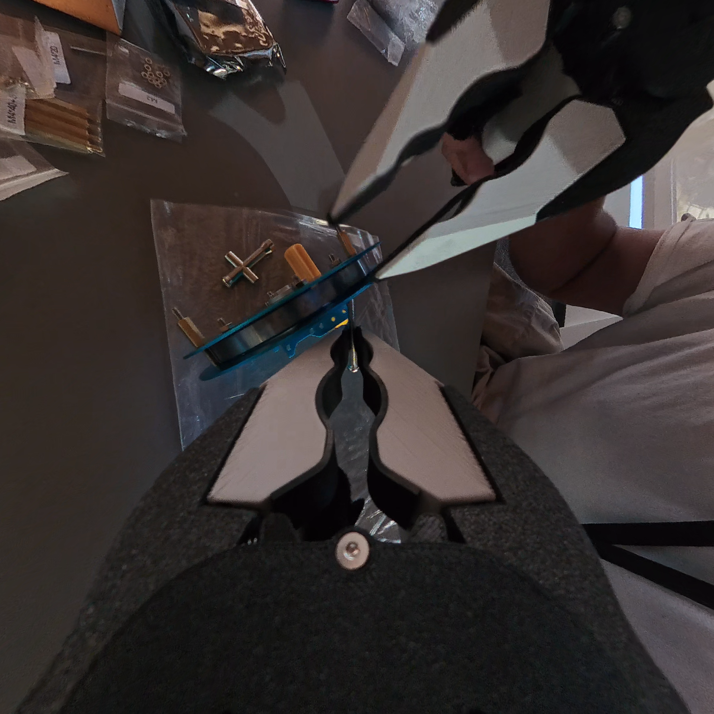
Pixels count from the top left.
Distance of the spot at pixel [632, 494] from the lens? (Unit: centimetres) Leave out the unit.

26.2

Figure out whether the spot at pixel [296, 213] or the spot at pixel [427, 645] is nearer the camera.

spot at pixel [427, 645]

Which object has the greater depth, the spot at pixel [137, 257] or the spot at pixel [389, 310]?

spot at pixel [389, 310]

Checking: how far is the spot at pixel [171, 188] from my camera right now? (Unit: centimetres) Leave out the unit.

20.4

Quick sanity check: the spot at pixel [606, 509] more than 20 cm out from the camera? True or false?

True.

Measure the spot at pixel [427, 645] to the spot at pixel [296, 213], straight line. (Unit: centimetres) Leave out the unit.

26.1

